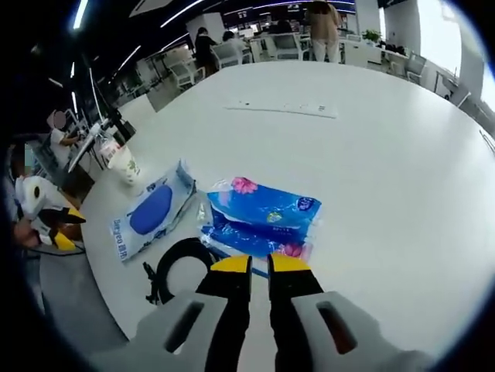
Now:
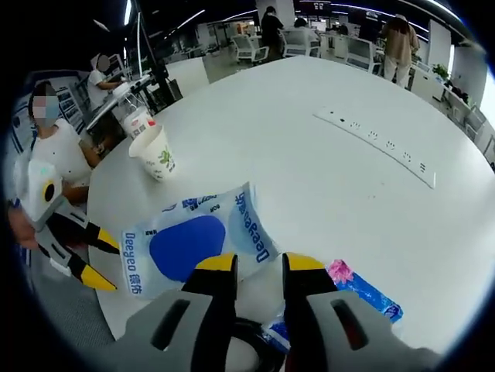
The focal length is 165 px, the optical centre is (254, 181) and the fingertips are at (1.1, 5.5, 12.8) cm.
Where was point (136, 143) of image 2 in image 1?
[111, 162]
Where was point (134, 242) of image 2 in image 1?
[119, 224]
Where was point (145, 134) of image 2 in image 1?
[116, 154]
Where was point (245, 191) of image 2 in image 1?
[180, 164]
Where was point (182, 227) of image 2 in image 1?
[147, 200]
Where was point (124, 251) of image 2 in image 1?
[114, 231]
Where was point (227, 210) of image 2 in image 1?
[172, 178]
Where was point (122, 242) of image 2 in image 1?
[112, 227]
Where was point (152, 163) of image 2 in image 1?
[124, 170]
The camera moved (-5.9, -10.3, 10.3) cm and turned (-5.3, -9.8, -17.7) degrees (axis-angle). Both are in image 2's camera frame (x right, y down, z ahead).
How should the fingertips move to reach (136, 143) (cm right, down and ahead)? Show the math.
In image 1: (111, 162)
Lens distortion: too large to triangulate
Depth by eye ≈ 21.6 cm
Right of the camera ≈ -19.7 cm
Down from the camera ≈ -6.3 cm
Offset = (right, down, depth) - fingertips = (-19.7, -6.3, 21.6) - (1.1, 5.5, 12.8) = (-20.8, -11.8, 8.8) cm
Is that point where the fingertips would close? no
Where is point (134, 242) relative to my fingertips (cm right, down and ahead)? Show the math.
In image 1: (119, 224)
Lens distortion: too large to triangulate
Depth by eye ≈ 17.3 cm
Right of the camera ≈ -16.9 cm
Down from the camera ≈ 8.5 cm
Offset = (right, down, depth) - fingertips = (-16.9, 8.5, 17.3) - (1.1, 5.5, 12.8) = (-18.0, 3.0, 4.5) cm
Is that point where the fingertips would close? no
